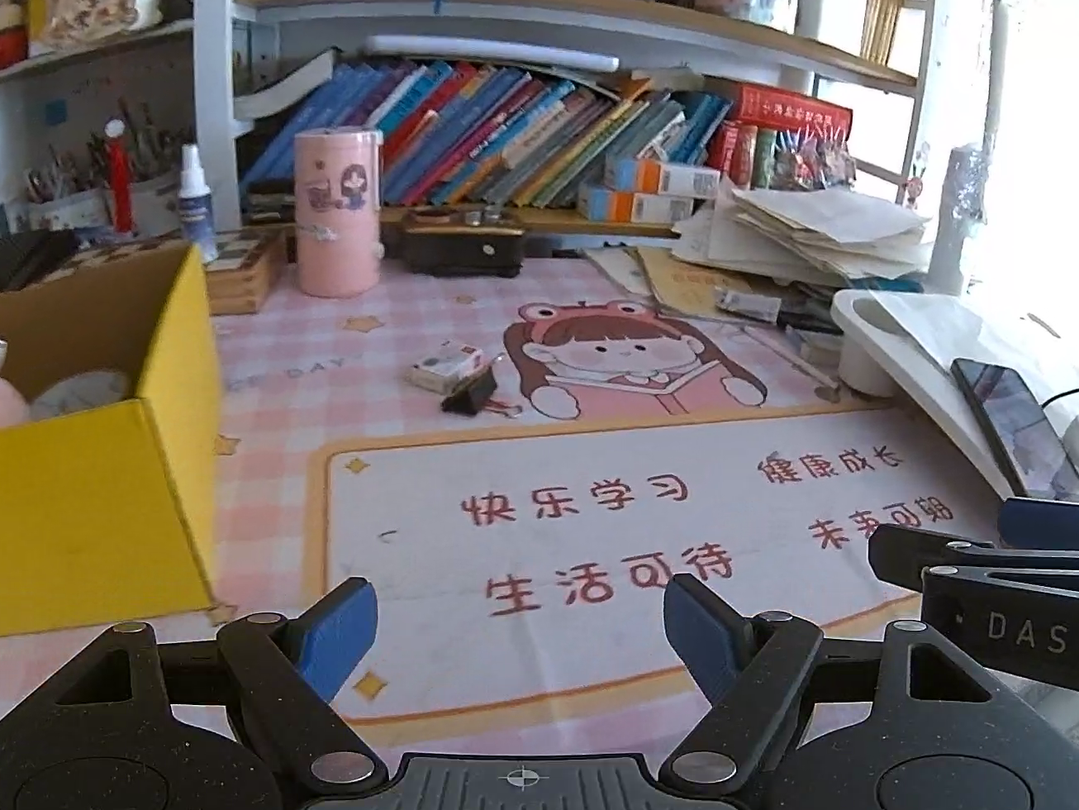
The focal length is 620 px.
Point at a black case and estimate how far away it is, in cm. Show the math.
Pixel: (463, 245)
Opposite edges: (397, 242), (524, 243)
Apparent span = √((524 - 397)² + (243 - 242)²) = 127 px
Actual span ≈ 13.0 cm
Distance from the camera = focal length × actual span / apparent span = 620 × 13.0 / 127 = 63.5 cm
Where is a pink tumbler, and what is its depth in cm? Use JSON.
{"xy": [339, 212], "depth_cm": 51.6}
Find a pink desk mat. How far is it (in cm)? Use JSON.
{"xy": [606, 530], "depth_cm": 32.6}
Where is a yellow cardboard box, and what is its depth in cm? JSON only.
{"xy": [40, 505], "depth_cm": 19.3}
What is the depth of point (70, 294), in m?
0.321
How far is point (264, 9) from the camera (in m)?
0.559
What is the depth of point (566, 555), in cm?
30.8
